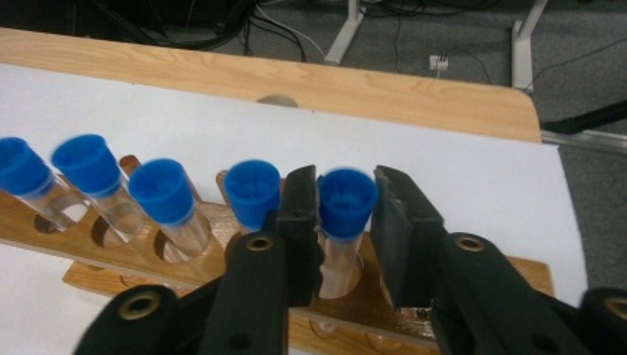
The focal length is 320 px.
The distance from the camera to the light brown wooden rack at x=219, y=261 is 121 mm.
Relative to the surface at x=357, y=336, the surface at x=392, y=95 is further back by 164 mm.
Looking at the surface at x=339, y=219 and the surface at x=426, y=193, what sits nearer the lens is the surface at x=339, y=219.
The distance from the camera to the surface at x=262, y=259 comes out to 63 mm.
As the crow flies, the light brown wooden rack at x=219, y=261 to the surface at x=339, y=219 is 62 mm.
The surface at x=392, y=95 and the surface at x=262, y=259 sit about 299 mm from each other.
The range from the camera to the surface at x=36, y=166 is 110 mm.
